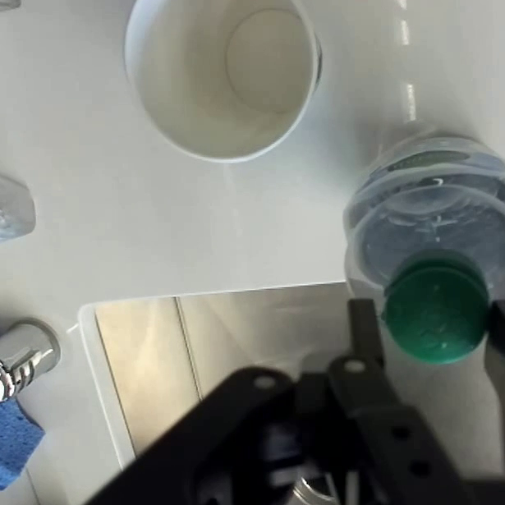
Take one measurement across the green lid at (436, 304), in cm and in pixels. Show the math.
Physical size ≈ 3.1 cm
Opposite edges: (431, 363), (440, 258)
Apparent size = √((440 - 431)² + (363 - 258)²) = 105 px
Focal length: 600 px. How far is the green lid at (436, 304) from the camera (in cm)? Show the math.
Depth = focal length · physical size / apparent size = 600 · 3.1 / 105 = 17.7 cm
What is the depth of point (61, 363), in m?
0.48
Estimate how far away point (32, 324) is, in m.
0.47
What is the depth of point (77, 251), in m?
0.44
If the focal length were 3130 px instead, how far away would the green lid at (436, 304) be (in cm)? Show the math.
Depth = focal length · physical size / apparent size = 3130 · 3.1 / 105 = 92.4 cm
